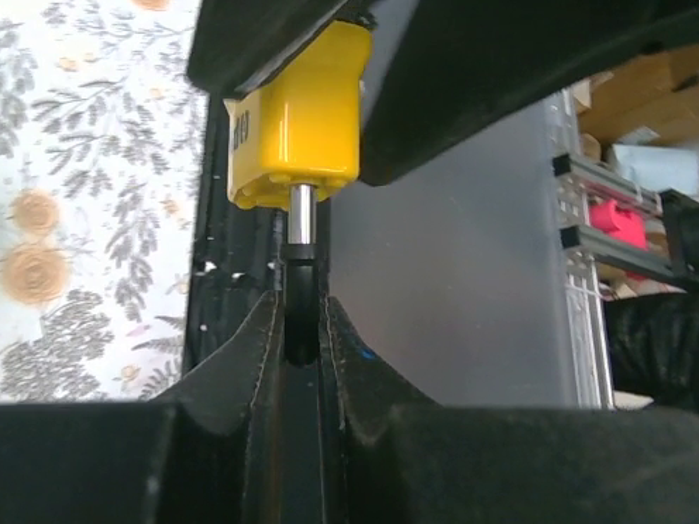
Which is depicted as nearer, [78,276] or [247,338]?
[247,338]

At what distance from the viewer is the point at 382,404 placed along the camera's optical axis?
7.8 cm

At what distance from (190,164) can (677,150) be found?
2.071m

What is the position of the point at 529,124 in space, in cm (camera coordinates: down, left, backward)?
(-19.1, -24.8, -77.6)

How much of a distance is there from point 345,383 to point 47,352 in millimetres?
325

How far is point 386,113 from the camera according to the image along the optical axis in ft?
0.519

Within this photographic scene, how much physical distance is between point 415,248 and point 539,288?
213 mm

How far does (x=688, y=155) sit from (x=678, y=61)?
35.3 cm

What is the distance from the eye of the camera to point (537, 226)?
734 millimetres

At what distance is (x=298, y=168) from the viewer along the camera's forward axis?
11.3 centimetres

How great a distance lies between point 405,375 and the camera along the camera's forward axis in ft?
1.754

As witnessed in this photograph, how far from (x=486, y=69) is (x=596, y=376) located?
694 millimetres

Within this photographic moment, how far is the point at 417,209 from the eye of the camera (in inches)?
23.51

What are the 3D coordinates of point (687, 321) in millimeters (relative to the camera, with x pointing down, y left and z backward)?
(95, -541, -929)

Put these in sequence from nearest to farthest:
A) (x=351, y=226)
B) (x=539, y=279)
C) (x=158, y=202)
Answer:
(x=158, y=202) < (x=351, y=226) < (x=539, y=279)

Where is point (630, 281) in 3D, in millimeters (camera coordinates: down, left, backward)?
(35, -524, -1071)

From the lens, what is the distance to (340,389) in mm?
85

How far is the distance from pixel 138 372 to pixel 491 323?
1.300ft

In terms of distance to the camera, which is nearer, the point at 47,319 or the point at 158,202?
the point at 47,319

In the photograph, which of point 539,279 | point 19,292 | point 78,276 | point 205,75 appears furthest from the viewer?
point 539,279

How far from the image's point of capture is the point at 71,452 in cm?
3.1

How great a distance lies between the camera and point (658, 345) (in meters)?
0.942

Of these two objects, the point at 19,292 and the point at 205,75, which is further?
the point at 19,292
